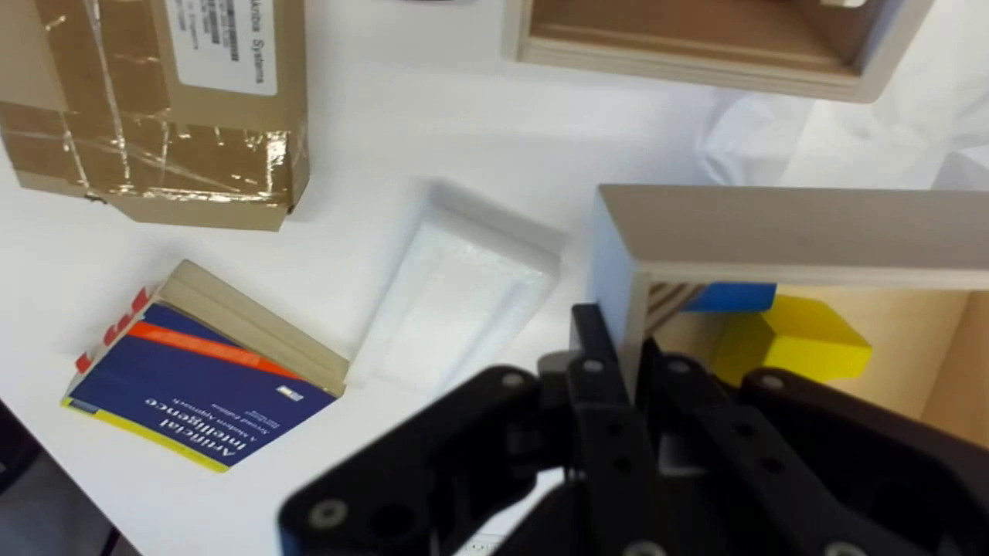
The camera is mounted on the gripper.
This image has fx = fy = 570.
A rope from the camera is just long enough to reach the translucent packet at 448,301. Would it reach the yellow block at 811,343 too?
yes
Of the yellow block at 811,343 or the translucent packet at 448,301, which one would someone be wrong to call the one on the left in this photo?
the yellow block
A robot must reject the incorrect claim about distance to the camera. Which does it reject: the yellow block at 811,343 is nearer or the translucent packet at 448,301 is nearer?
the translucent packet is nearer
